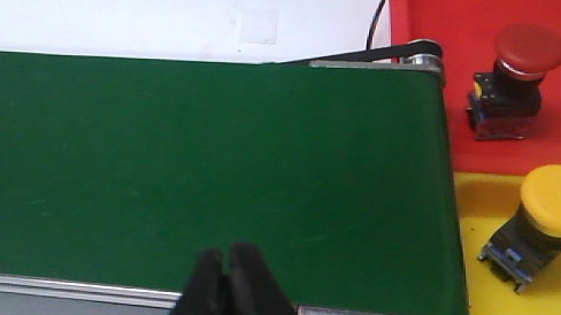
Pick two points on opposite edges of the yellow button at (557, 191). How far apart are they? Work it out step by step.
Actual size ≈ 3.6 cm
Edges: (557, 164), (557, 236)
Size in pixels = 236 - 164 = 72 px
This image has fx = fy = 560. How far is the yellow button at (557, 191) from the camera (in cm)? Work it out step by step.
Depth = focal length * actual size / size in pixels = 560 * 3.6 / 72 = 28.0 cm
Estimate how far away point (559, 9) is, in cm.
45.0
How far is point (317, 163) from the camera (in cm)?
30.4
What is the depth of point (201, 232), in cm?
28.6
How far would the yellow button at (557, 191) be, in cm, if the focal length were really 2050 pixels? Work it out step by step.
Depth = focal length * actual size / size in pixels = 2050 * 3.6 / 72 = 102.5 cm
